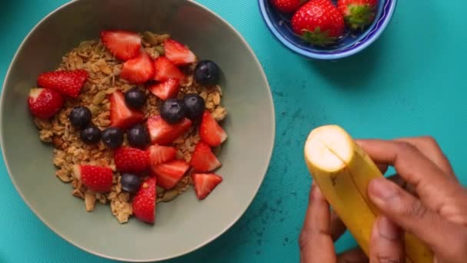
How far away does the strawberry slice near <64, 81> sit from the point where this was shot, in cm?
58 centimeters
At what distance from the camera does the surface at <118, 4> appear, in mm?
579 millimeters
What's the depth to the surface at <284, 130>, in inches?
24 inches
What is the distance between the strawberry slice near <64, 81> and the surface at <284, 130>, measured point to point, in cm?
15 centimeters
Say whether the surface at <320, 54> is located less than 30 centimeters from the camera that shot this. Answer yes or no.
no
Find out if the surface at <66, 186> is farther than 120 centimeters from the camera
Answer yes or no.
no
